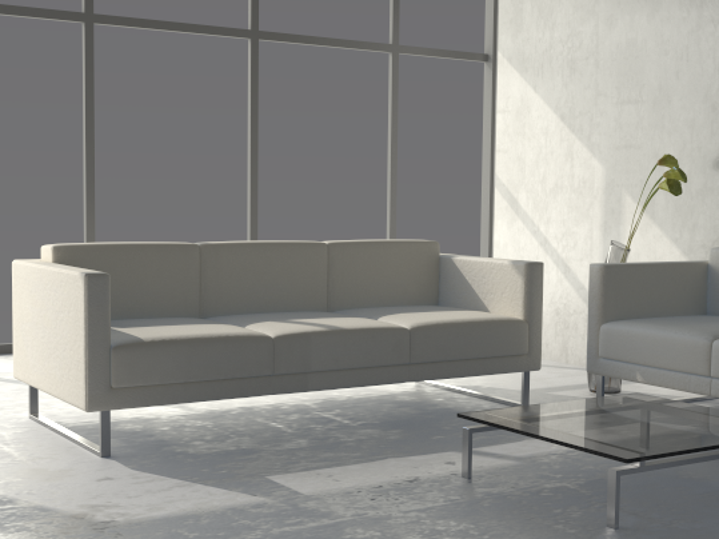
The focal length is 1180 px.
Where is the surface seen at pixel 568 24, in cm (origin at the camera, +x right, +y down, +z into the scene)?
(106, -123, 595)

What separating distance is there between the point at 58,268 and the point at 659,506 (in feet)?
6.81

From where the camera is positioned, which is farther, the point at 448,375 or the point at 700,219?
the point at 700,219

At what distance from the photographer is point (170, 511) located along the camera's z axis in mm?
3171

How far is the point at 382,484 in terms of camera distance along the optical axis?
11.4 ft

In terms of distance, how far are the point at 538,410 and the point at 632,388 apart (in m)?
1.73

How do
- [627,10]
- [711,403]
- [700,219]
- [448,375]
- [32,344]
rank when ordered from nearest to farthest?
[32,344] < [448,375] < [711,403] < [700,219] < [627,10]

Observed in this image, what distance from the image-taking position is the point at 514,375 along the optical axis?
5605mm

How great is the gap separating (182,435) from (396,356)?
823mm

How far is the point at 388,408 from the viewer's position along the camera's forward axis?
4.70 meters

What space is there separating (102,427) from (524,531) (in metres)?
1.49

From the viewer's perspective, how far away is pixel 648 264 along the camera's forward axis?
4728 mm

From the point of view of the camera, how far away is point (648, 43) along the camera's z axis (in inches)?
216

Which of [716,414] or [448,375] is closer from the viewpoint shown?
[716,414]

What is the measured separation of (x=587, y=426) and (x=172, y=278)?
1.82m

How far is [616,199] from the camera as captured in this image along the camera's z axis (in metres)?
5.68

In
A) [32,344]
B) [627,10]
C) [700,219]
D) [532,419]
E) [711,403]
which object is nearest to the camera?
[532,419]

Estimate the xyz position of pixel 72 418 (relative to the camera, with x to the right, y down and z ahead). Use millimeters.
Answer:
(-1068, 556, 4465)

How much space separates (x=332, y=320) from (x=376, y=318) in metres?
0.27

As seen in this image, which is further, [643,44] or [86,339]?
[643,44]

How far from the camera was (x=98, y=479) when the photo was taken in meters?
3.52

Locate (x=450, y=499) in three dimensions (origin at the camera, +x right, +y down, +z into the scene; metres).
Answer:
(0.26, 0.65, 3.30)

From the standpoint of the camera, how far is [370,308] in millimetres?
4895
